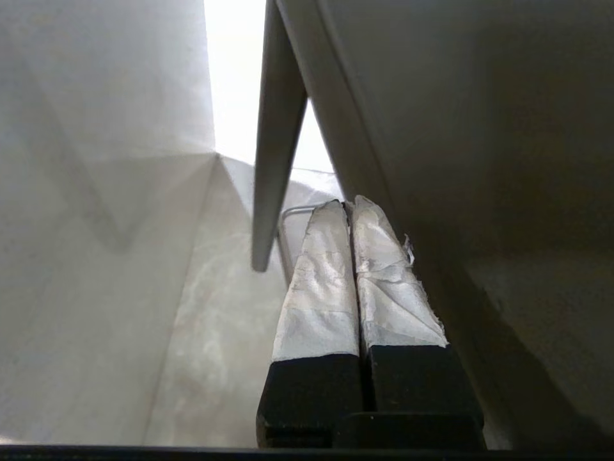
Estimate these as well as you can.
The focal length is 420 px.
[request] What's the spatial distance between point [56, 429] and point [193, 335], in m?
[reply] 0.31
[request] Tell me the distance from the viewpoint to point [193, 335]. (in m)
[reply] 0.65
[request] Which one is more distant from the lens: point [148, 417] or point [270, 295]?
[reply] point [270, 295]
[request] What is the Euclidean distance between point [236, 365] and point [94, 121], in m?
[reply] 0.43
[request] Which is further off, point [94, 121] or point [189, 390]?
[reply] point [189, 390]
